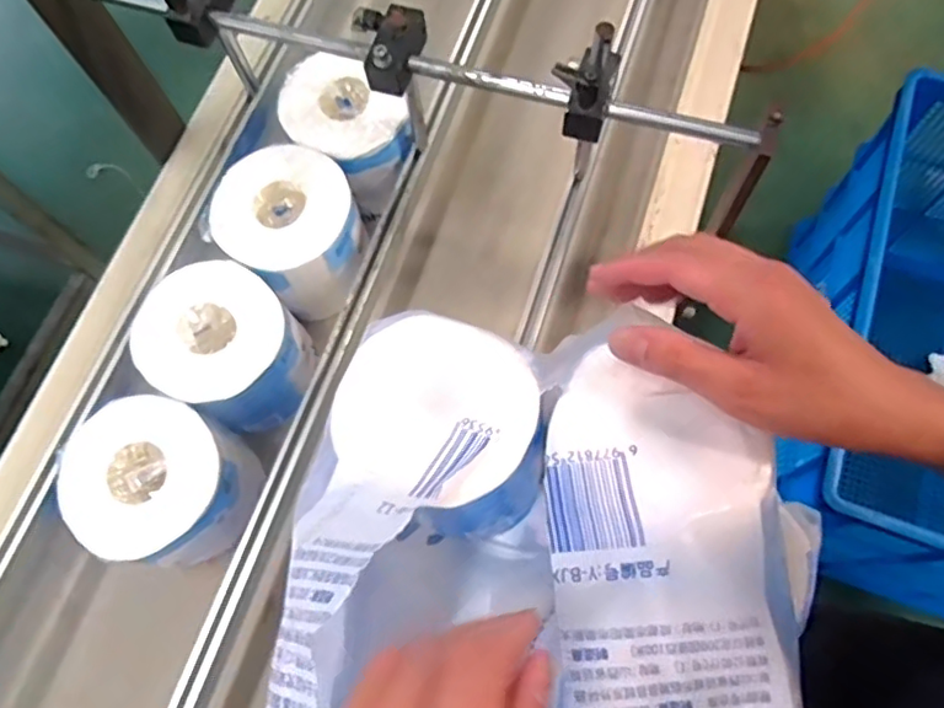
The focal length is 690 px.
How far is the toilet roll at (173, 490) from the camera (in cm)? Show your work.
Opposite edges: (55, 479), (265, 479)
Actual size: about 15.9 cm
Apparent size = 265 - 55 = 210 px
Depth = focal length * actual size / apparent size = 690 * 15.9 / 210 = 52.2 cm
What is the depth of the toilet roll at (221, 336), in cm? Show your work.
Opposite edges: (144, 300), (308, 385)
Actual size: about 14.8 cm
Apparent size = sqrt((308 - 144)^2 + (385 - 300)^2) = 185 px
Depth = focal length * actual size / apparent size = 690 * 14.8 / 185 = 55.2 cm
